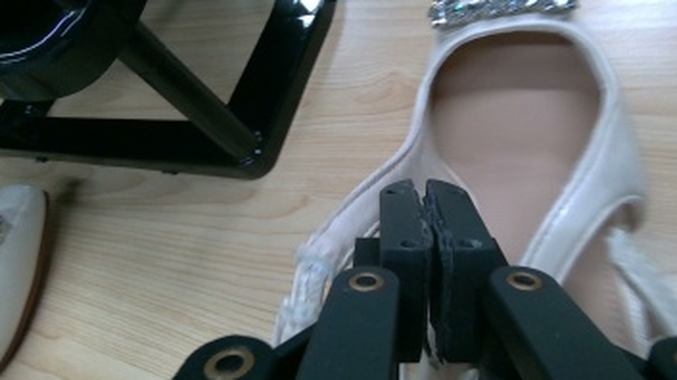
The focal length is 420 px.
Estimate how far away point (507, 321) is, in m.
0.064
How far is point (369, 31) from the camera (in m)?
0.244
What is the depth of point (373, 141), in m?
0.208
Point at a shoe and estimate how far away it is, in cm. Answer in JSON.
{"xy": [12, 210], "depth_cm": 22.7}
